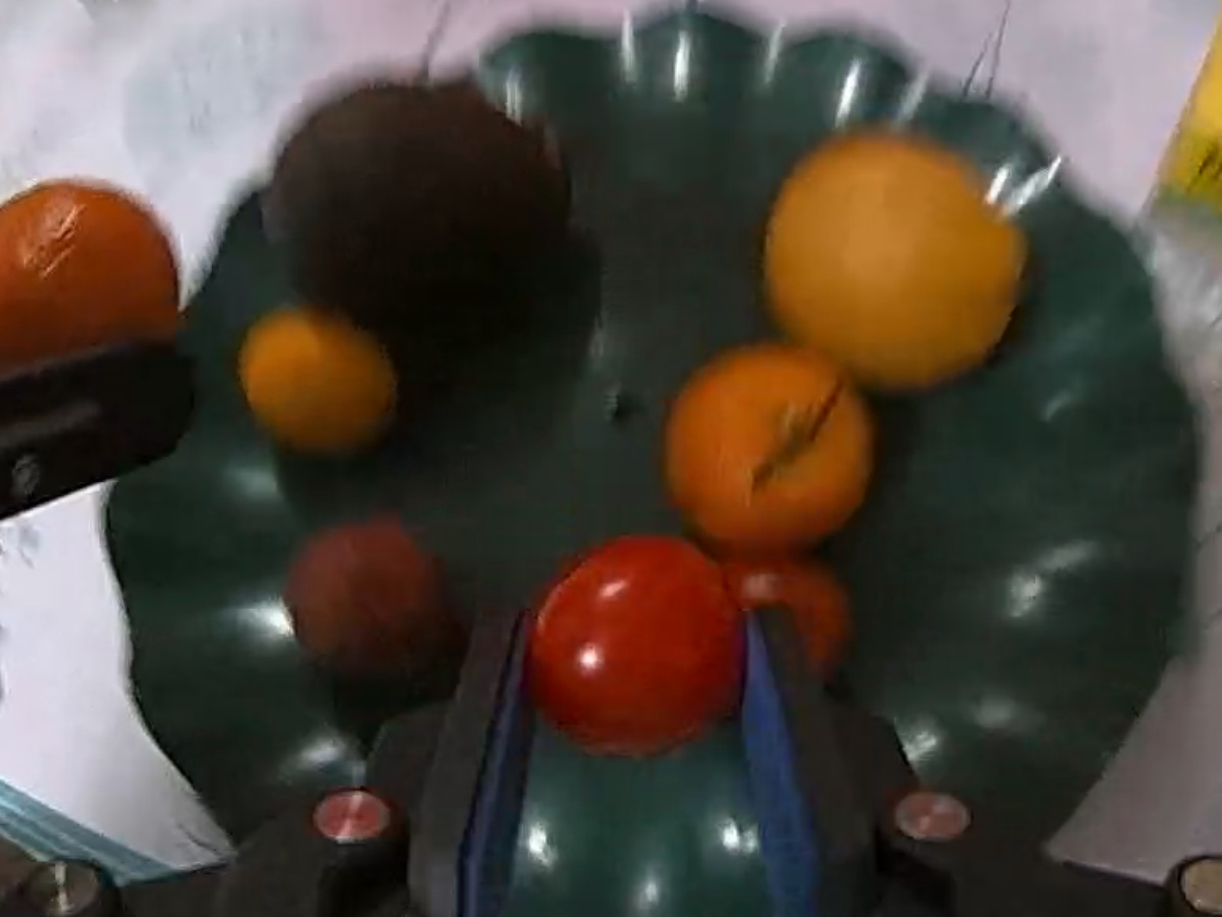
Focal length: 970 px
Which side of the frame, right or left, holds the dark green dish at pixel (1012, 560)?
right
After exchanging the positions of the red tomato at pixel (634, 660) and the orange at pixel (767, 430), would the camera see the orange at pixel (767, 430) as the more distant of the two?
no
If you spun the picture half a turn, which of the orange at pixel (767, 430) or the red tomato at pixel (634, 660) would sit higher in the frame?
the red tomato
